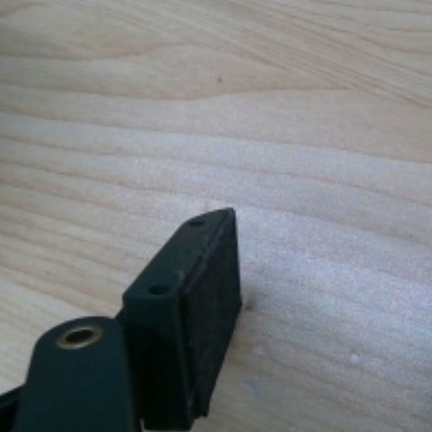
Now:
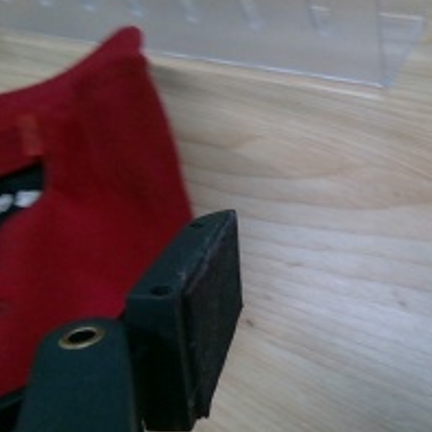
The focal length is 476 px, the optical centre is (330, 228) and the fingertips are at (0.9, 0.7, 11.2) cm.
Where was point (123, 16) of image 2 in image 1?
out of view
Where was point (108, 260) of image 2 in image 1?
out of view
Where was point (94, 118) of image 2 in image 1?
out of view
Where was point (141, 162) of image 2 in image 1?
out of view
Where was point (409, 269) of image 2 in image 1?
[227, 176]
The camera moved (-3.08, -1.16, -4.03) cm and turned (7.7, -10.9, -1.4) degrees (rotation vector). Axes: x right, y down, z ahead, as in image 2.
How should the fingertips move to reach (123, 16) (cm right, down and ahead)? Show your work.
In image 1: out of view, so can't triangulate
Depth ≈ 26.9 cm
Right of the camera ≈ -11.8 cm
Down from the camera ≈ -12.1 cm
From the fingertips = (right, down, depth) - fingertips = (-11.8, -12.1, 26.9) - (0.9, 0.7, 11.2) = (-12.7, -12.8, 15.7) cm
Is that point where the fingertips would close? no
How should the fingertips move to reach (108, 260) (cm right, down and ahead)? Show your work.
In image 1: out of view, so can't triangulate
Depth ≈ 18.4 cm
Right of the camera = (x - centre x) × depth / focal length = (108 - 330) × 18.4 / 476 = -8.6 cm
Down from the camera = (y - centre y) × depth / focal length = (260 - 228) × 18.4 / 476 = 1.2 cm
From the fingertips = (right, down, depth) - fingertips = (-8.6, 1.2, 18.4) - (0.9, 0.7, 11.2) = (-9.5, 0.5, 7.2) cm
Is that point where the fingertips would close? no
